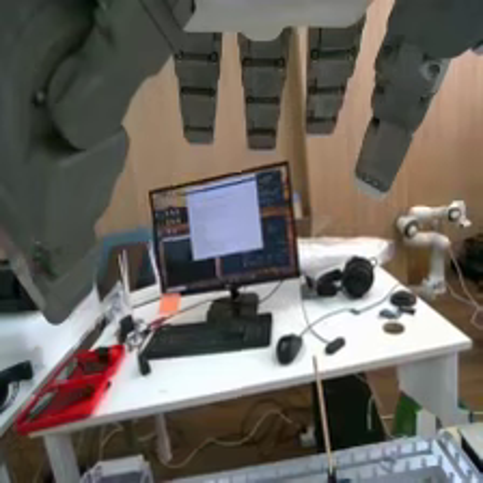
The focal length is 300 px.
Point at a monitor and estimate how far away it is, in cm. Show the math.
Location: (225, 229)
Edges: (156, 249), (291, 220)
Apparent size = √((291 − 156)² + (249 − 220)²) = 138 px
Real size ≈ 52.2 cm
Depth = focal length × real size / apparent size = 300 × 52.2 / 138 = 113.5 cm
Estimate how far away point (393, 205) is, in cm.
252.7
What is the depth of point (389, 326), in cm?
87.0
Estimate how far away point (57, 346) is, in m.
1.085
